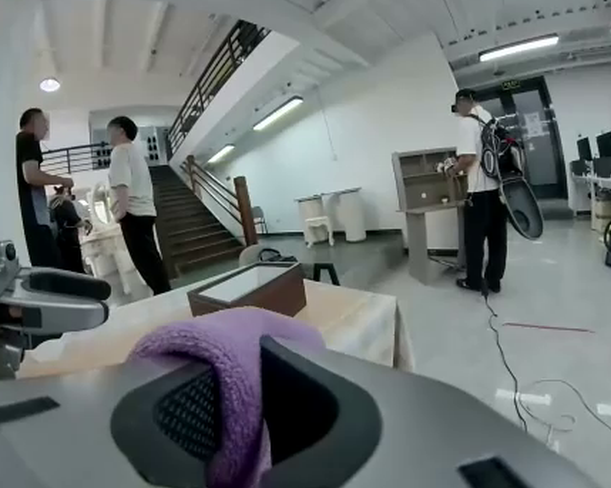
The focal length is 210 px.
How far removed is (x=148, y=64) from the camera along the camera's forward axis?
13.857 feet

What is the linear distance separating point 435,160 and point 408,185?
0.427 meters

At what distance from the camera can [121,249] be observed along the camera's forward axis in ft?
6.783

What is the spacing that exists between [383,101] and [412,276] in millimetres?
2272

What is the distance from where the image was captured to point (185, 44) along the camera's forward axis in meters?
4.172

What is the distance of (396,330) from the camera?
0.437m

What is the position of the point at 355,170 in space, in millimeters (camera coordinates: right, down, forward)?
(781, -1110, 3220)

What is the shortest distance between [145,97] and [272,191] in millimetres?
5412

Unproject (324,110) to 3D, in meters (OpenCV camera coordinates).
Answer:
(0.377, -2.165, 3.217)

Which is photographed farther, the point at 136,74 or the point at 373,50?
the point at 136,74

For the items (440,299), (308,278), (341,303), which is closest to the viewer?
(341,303)

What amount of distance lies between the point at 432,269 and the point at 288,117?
11.255 ft

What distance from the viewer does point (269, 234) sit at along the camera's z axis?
16.330 feet

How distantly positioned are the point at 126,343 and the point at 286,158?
13.586 feet

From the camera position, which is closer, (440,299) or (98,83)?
(440,299)

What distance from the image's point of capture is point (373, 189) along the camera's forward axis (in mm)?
3135

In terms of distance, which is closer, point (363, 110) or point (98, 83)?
point (363, 110)

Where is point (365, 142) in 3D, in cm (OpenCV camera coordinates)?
(91.0, -144.6, 299.5)

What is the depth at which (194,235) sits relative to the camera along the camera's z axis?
10.582ft

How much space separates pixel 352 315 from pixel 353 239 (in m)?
2.789

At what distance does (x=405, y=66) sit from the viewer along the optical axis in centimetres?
227.0

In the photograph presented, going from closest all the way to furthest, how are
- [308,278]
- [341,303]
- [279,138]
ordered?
[341,303] < [308,278] < [279,138]

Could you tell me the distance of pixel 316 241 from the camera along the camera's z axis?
134.98 inches
